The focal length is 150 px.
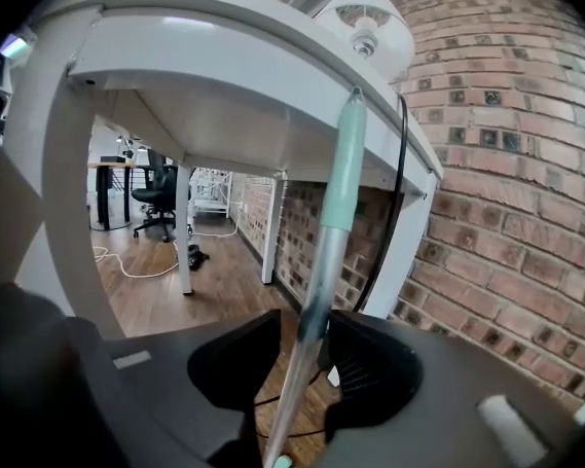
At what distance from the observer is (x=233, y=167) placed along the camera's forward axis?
2.391 feet

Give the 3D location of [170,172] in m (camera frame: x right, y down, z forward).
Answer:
(-1.218, -0.608, 1.285)

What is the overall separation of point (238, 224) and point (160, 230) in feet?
3.105

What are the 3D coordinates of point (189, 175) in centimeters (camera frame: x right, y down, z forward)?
(-49.0, -27.7, 65.0)

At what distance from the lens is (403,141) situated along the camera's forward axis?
107mm

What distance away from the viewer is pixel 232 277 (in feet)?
3.430

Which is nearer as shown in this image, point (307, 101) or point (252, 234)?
point (307, 101)

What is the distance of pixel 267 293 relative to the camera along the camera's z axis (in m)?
0.940

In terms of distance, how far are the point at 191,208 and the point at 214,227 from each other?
759 millimetres

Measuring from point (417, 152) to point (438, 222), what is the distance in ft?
0.701

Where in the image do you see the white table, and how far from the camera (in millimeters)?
(282,100), 80 millimeters

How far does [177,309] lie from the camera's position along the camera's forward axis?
0.658 meters

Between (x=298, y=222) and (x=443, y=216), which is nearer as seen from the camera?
(x=443, y=216)

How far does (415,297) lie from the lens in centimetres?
32.2

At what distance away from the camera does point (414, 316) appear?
318 millimetres

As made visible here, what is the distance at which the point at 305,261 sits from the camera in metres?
0.744

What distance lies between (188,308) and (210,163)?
2.393 ft

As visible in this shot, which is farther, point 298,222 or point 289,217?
point 289,217
